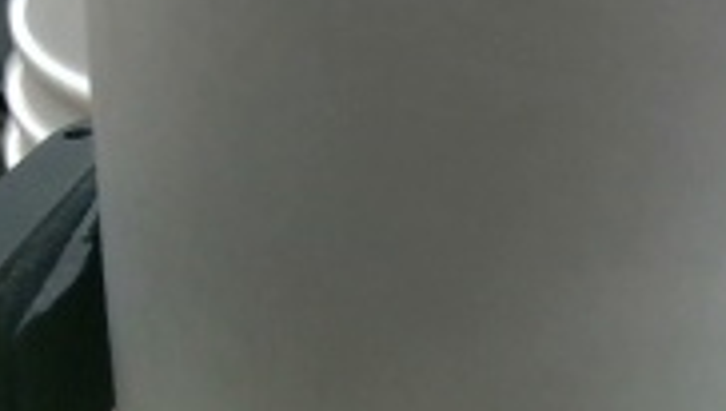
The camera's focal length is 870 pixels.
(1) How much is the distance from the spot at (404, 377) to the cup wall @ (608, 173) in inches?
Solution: 0.7 inches
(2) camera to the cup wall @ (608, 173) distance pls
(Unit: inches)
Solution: 1.8 inches
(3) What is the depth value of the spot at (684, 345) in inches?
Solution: 2.0 inches
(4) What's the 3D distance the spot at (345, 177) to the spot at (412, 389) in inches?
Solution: 0.6 inches
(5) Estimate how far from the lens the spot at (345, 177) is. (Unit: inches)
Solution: 1.9 inches
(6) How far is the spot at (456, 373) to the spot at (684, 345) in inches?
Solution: 0.5 inches
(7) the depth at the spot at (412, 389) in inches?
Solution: 2.1 inches
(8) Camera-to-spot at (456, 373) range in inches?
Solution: 2.1 inches
